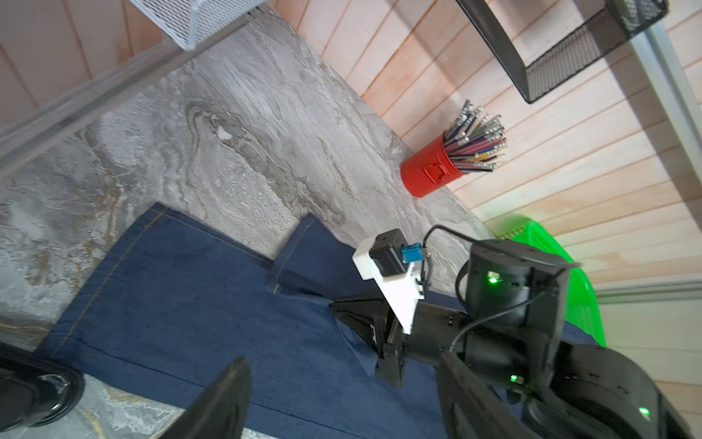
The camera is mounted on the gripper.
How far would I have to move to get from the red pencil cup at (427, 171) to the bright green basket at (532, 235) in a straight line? 0.375 metres.
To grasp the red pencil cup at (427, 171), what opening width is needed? 0.107 metres.
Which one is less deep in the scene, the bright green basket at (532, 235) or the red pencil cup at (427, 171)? The red pencil cup.
